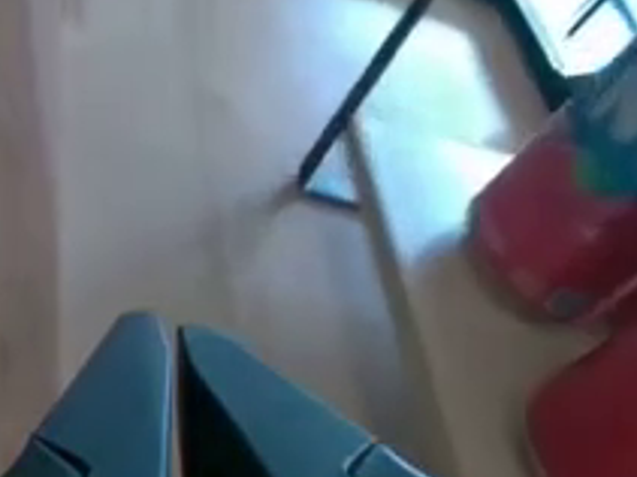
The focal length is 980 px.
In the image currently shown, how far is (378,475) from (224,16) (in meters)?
0.468

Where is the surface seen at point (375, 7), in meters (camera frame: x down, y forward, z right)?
(-0.142, 0.616, 0.032)

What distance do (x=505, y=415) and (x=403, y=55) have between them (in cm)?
28.8

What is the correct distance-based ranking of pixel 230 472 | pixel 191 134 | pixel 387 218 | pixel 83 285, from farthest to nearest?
pixel 191 134 > pixel 387 218 > pixel 83 285 > pixel 230 472

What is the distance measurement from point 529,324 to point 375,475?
33.4 cm

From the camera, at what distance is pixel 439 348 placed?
1.186 feet

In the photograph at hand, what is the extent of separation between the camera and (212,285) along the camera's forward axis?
0.383 meters

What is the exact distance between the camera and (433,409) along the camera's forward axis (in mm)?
345

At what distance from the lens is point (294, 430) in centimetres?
7.9

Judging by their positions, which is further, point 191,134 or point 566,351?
point 191,134

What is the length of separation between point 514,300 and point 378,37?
24.0cm

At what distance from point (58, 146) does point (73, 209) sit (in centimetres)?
3.3

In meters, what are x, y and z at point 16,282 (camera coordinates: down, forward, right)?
(0.016, 0.330, -0.105)

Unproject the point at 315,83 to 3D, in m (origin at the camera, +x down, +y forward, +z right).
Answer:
(-0.082, 0.521, -0.004)

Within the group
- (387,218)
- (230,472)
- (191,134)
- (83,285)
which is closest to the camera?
(230,472)

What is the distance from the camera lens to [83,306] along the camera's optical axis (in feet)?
1.115

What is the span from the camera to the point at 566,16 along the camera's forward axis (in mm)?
713

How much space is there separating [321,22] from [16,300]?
0.303 metres

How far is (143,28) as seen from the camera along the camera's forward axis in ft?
1.543

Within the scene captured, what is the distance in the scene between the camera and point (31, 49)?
0.414 metres

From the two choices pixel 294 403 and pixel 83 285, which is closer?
pixel 294 403

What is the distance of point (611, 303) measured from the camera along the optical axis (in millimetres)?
398
